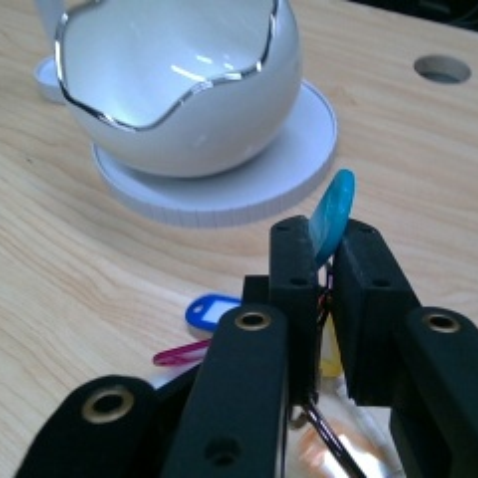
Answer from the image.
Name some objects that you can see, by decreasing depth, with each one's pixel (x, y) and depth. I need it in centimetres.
white ceramic bowl: [172, 88], 28.6 cm
white round coaster: [281, 176], 26.8 cm
blue key tag: [206, 311], 21.3 cm
pink hair clip: [196, 351], 20.2 cm

